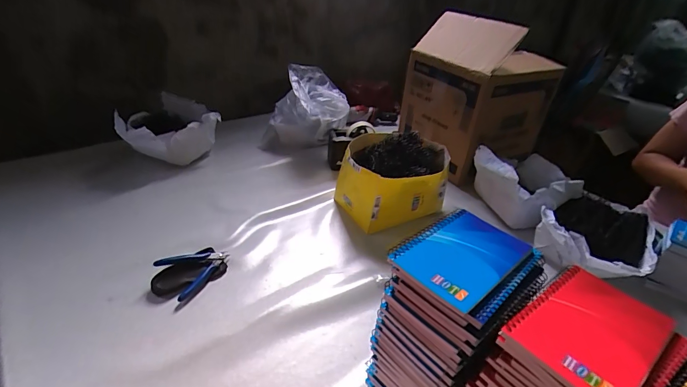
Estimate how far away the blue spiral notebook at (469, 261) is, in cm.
34.9
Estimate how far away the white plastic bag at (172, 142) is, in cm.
95.1
